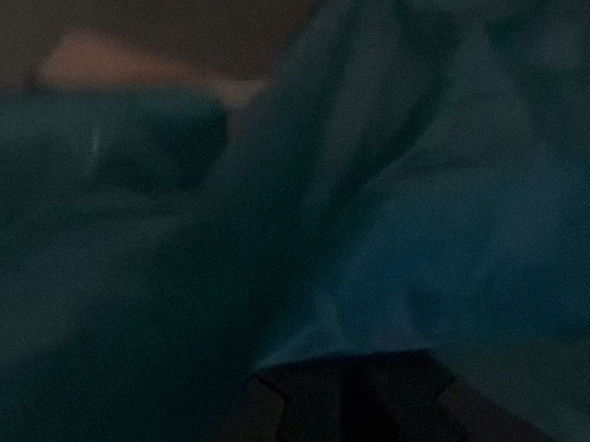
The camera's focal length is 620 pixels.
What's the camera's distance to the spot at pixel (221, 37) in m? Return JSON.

{"result_m": 2.0}

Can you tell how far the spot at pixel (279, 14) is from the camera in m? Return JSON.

{"result_m": 2.2}

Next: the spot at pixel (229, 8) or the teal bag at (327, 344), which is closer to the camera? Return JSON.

{"result": "teal bag at (327, 344)"}

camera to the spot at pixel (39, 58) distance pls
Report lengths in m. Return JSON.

{"result_m": 1.7}

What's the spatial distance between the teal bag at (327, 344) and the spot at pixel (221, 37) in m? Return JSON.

{"result_m": 2.0}

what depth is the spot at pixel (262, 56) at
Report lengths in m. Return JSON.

{"result_m": 2.0}

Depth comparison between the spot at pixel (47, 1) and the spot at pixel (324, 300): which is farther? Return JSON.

{"result": "spot at pixel (47, 1)"}

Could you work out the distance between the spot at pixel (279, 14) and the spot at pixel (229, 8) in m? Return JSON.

{"result_m": 0.2}

